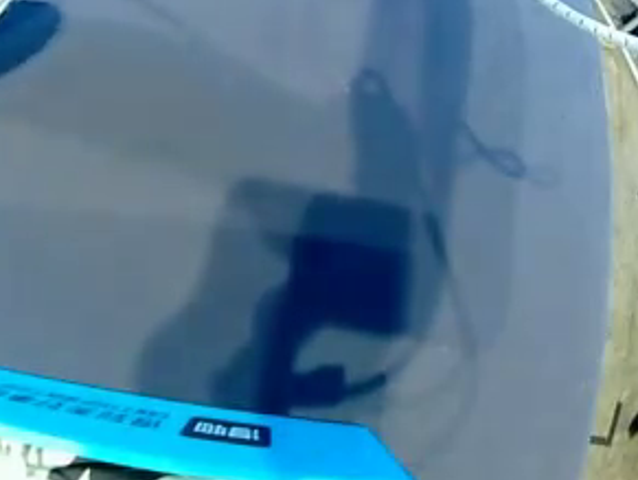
**The point at (152, 27): more than 19 in from the lens or not?
A: No B: Yes**
A

**How much more distant than the point at (128, 360) is the point at (316, 108)?
A: 1.0 in B: 2.0 in**
B

**Using depth, how far is the point at (128, 360) from the point at (316, 108)?
A: 5.7 in B: 10.4 in**
B

**I want the one farther from the camera, the point at (634, 325) or the point at (229, 382).
A: the point at (634, 325) B: the point at (229, 382)**
A

**From where this photo was taken, how far away is the point at (334, 395)?
A: 13.9 in B: 19.9 in**
A

**please estimate depth for the point at (202, 395)
A: 6.3 in B: 19.8 in C: 9.2 in D: 13.5 in**
D

